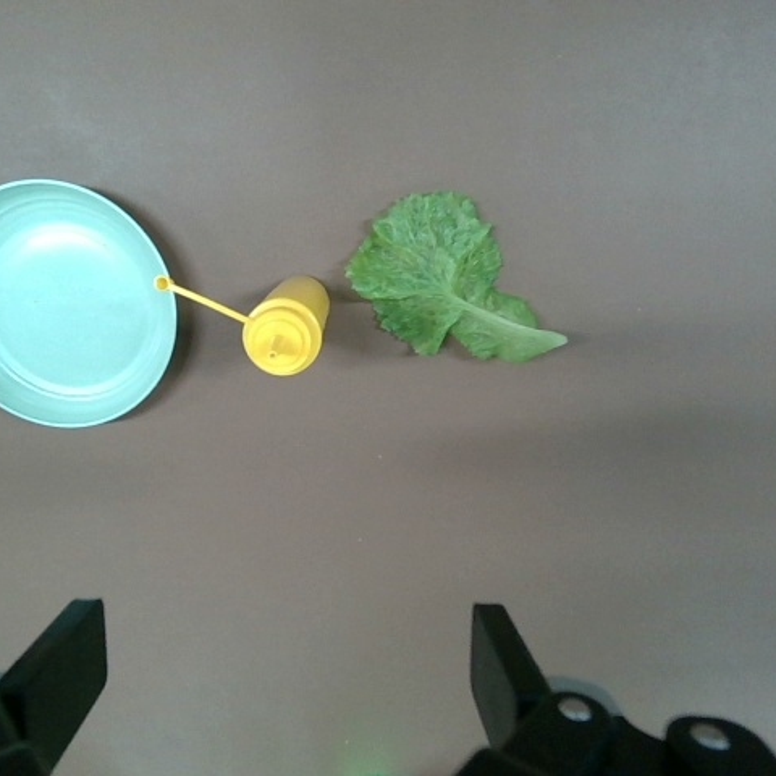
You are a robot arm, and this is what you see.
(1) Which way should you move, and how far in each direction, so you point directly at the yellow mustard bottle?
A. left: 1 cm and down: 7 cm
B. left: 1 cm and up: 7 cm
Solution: B
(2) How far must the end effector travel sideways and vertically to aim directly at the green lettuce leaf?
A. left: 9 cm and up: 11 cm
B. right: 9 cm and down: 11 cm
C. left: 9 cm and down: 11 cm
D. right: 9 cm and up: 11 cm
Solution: D
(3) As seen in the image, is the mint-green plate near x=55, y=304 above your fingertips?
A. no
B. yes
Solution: B
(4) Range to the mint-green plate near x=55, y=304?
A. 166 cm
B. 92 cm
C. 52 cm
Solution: C
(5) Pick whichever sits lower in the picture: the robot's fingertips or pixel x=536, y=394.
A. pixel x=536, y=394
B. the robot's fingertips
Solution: B
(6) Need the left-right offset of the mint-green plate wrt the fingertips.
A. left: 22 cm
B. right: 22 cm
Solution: A
